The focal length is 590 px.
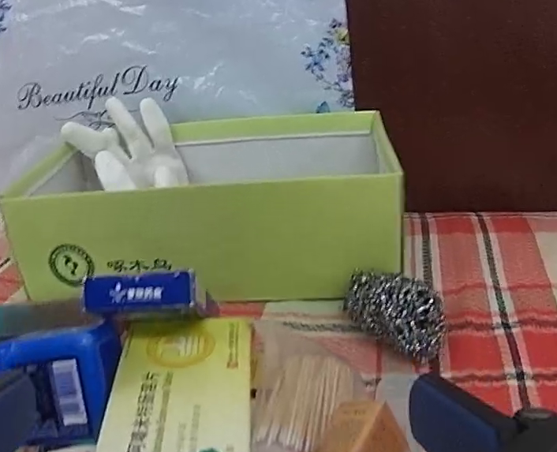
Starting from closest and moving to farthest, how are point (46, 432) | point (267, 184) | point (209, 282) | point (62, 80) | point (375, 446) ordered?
point (375, 446), point (46, 432), point (267, 184), point (209, 282), point (62, 80)

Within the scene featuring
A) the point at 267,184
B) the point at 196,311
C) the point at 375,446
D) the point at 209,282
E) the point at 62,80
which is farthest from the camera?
the point at 62,80

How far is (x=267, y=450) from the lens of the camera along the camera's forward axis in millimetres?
237

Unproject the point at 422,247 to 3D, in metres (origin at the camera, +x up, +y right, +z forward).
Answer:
(-0.016, 0.114, 0.454)

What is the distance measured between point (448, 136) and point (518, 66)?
91 mm

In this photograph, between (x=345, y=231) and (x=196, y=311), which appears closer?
(x=196, y=311)

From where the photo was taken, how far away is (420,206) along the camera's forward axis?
530mm

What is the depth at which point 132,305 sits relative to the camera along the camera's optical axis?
27.1 cm

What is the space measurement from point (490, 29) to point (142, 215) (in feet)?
1.076

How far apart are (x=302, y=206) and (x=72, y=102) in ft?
0.959

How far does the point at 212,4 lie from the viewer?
483mm

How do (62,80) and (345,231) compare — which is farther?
(62,80)

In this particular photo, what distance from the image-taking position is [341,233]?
37.3 centimetres

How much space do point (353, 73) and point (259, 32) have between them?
0.088 metres

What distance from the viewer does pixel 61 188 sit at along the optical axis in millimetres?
475

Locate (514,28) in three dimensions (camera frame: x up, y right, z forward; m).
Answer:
(0.169, 0.206, 0.457)

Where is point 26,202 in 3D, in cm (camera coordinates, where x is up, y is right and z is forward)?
(1.7, -17.3, 37.7)

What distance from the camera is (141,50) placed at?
50.6 cm

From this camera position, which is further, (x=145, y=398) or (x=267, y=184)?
(x=267, y=184)

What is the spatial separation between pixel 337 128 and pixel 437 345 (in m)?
0.235

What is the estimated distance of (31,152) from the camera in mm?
562

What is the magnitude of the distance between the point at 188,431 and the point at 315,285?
173 millimetres

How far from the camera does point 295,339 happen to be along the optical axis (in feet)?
0.972
